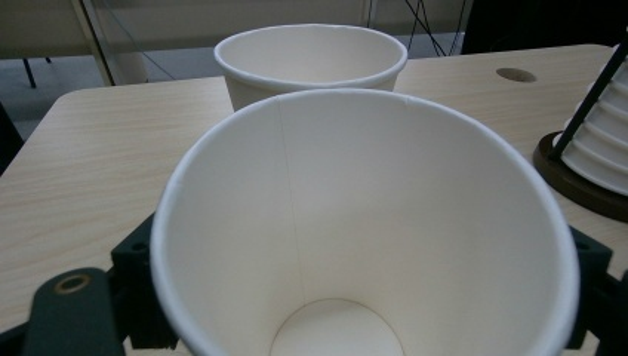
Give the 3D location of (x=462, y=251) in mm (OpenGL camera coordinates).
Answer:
(42, -21, -91)

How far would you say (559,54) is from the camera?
496 mm

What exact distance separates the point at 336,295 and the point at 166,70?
1912mm

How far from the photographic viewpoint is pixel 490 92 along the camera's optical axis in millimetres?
377

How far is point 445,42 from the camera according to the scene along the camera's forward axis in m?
1.675

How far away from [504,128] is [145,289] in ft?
1.106

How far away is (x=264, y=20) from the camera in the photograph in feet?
4.823

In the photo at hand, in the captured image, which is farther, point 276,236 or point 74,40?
point 74,40

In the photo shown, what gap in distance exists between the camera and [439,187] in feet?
0.312

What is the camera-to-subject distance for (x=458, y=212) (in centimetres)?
9.1

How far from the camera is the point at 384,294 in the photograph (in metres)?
0.140

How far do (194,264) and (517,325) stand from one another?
0.068 metres

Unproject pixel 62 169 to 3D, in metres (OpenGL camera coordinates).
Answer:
(-0.195, 0.007, -0.247)

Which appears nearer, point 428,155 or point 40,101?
point 428,155

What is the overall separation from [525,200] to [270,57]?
150 mm

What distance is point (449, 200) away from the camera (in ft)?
0.306

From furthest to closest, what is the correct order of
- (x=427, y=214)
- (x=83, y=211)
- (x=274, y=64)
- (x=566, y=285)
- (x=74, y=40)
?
1. (x=74, y=40)
2. (x=83, y=211)
3. (x=274, y=64)
4. (x=427, y=214)
5. (x=566, y=285)

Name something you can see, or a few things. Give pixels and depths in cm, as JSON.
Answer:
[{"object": "white paper cup", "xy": [356, 245], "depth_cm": 13.3}]
